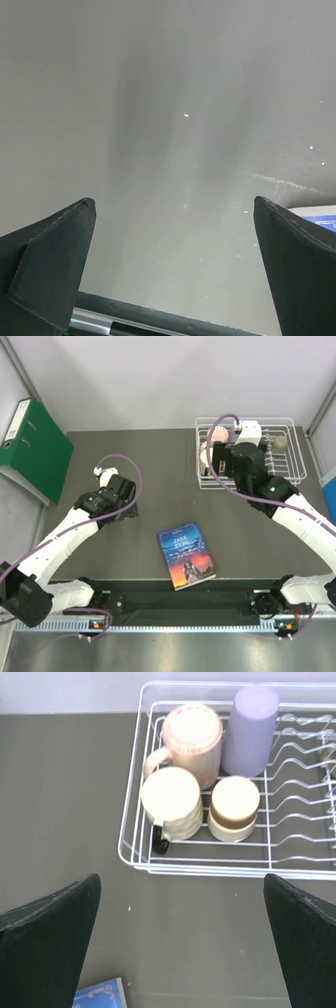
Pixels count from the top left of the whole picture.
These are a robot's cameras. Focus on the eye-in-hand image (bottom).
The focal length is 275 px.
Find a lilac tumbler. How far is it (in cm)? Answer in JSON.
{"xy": [250, 728], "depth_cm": 37.4}
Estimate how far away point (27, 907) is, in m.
0.097
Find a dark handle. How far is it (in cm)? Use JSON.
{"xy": [157, 839], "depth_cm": 38.8}
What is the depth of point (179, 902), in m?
0.428
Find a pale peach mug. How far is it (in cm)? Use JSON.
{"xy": [192, 735], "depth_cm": 36.9}
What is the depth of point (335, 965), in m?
0.077
